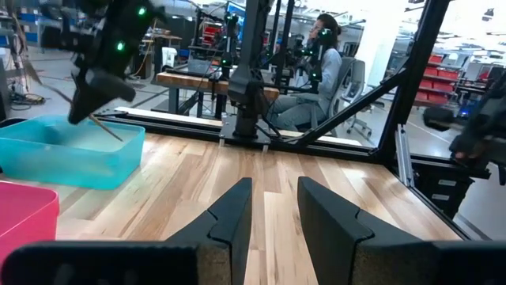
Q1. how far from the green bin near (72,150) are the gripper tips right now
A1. 14.7 in.

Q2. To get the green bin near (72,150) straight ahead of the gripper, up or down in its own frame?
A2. Down.

